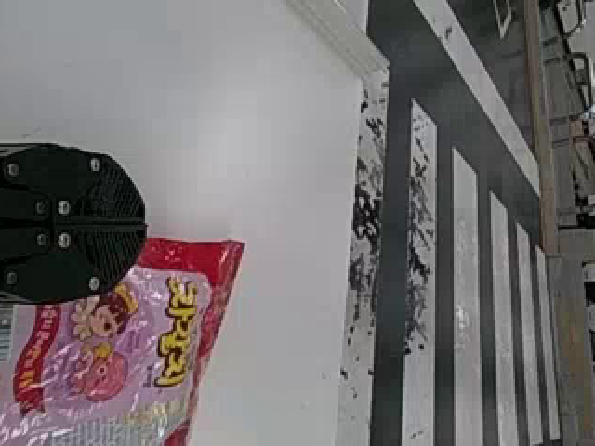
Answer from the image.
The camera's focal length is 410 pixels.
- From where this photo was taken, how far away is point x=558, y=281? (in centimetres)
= 593.5
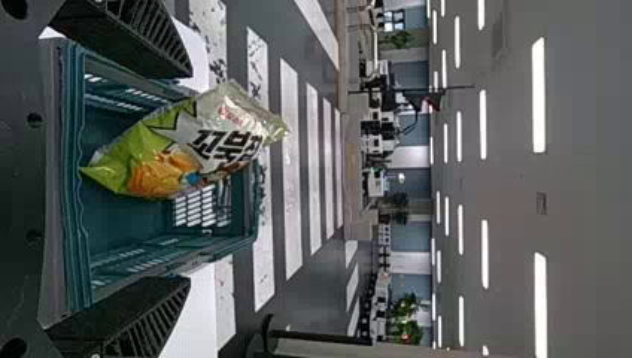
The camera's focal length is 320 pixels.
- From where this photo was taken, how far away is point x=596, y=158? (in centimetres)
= 262.4
